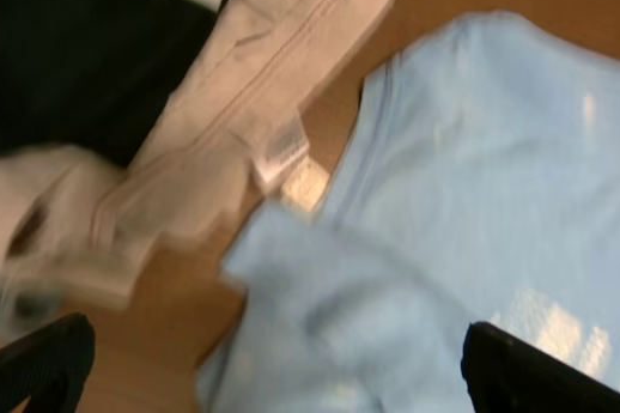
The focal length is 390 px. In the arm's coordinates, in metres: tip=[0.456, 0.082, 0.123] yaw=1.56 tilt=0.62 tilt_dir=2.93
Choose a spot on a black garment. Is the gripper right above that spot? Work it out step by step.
Black garment: at (44, 61)
Where the gripper would land: (246, 291)
Error right in the picture: about -0.073 m
Error up in the picture: about 0.080 m
Picture right, in the arm's axes = (cos(yaw), sin(yaw)) = (cos(1.56), sin(1.56)) = (0.011, 1.000)
Picture up, in the arm's axes = (-sin(yaw), cos(yaw)) = (-1.000, 0.011)
Move = error right * picture right + error up * picture up = -0.073 * (0.011, 1.000) + 0.080 * (-1.000, 0.011) = (-0.081, -0.072) m
New position = tip + move = (0.456, 0.082) + (-0.081, -0.072) = (0.375, 0.010) m
Distance to move = sqrt((-0.081)^2 + (-0.072)^2) = 0.108 m
Lined up (within 0.02 m)? 0.108 >= 0.02, so no
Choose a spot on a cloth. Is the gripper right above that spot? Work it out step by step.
Cloth: at (499, 178)
Where the gripper would land: (246, 291)
Error right in the picture: about 0.161 m
Error up in the picture: about 0.071 m
Picture right, in the arm's axes = (cos(yaw), sin(yaw)) = (cos(1.56), sin(1.56)) = (0.011, 1.000)
Picture up, in the arm's axes = (-sin(yaw), cos(yaw)) = (-1.000, 0.011)
Move = error right * picture right + error up * picture up = 0.161 * (0.011, 1.000) + 0.071 * (-1.000, 0.011) = (-0.069, 0.162) m
New position = tip + move = (0.456, 0.082) + (-0.069, 0.162) = (0.387, 0.244) m
Distance to move = sqrt((-0.069)^2 + 0.162^2) = 0.176 m
Lined up (within 0.02 m)? 0.176 >= 0.02, so no
